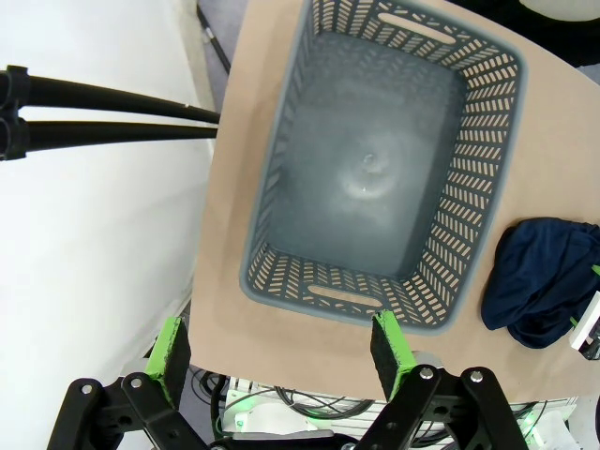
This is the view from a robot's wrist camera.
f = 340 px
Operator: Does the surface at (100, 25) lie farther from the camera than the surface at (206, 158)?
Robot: no
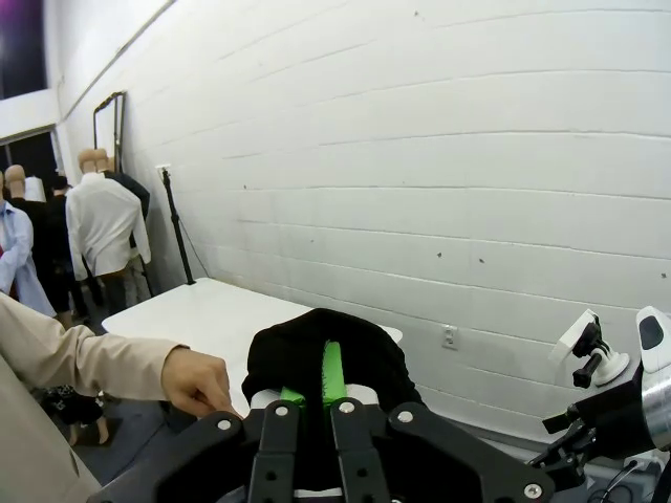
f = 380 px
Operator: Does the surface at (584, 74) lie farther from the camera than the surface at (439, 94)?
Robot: no
